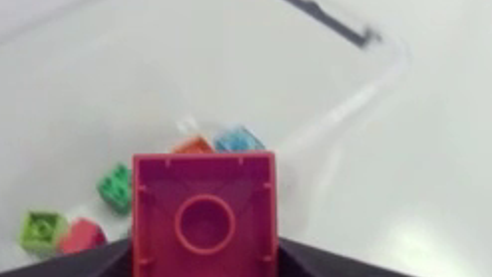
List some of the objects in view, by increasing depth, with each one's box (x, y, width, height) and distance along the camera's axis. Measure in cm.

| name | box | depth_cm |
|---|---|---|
| green toy block | [20, 211, 50, 44] | 34.1 |
| green toy block | [98, 163, 35, 50] | 36.3 |
| blue toy block | [213, 126, 52, 27] | 38.6 |

